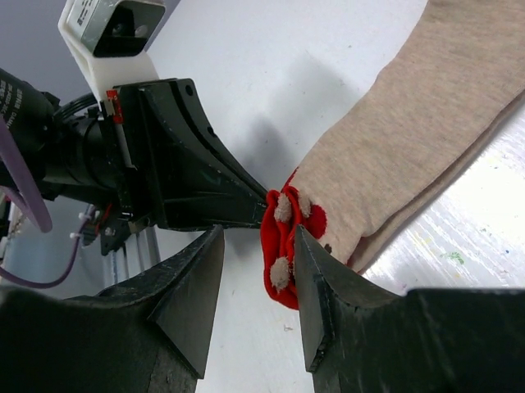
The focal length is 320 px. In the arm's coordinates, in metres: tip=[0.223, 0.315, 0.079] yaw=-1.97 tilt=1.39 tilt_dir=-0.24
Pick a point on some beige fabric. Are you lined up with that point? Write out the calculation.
Beige fabric: pixel (436, 102)
Going straight down, the gripper lands at: (335, 262)
Gap right in the image ≈ 0.076 m
Gap up in the image ≈ 0.081 m
Image right, in the arm's axes = (cos(yaw), sin(yaw)) = (cos(-1.97), sin(-1.97)) = (-0.389, -0.921)
Image up, in the arm's axes = (-sin(yaw), cos(yaw)) = (0.921, -0.389)
Move = gap right × image right + gap up × image up = 0.076 × (-0.389, -0.921) + 0.081 × (0.921, -0.389) = (0.045, -0.102) m
Target = tip + move = (0.223, 0.315) + (0.045, -0.102) = (0.268, 0.213) m
Length of the move = √(0.045² + (-0.102)²) = 0.111 m
Lined up (within 0.02 m)? 0.111 ≥ 0.02, so no
